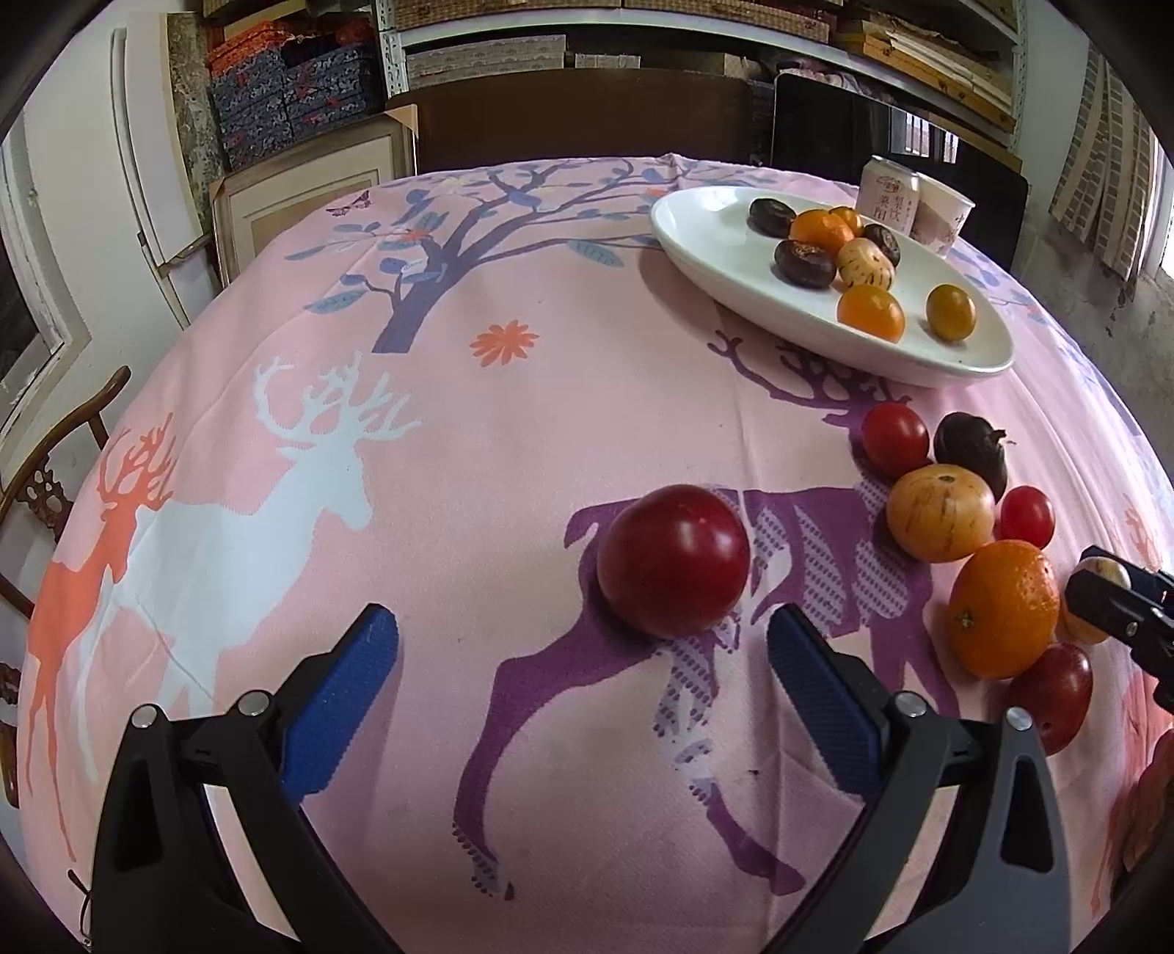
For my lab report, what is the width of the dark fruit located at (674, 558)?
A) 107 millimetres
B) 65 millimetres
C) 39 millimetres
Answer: C
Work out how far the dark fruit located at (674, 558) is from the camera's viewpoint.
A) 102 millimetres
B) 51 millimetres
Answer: A
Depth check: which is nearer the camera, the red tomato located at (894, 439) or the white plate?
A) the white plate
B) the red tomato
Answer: B
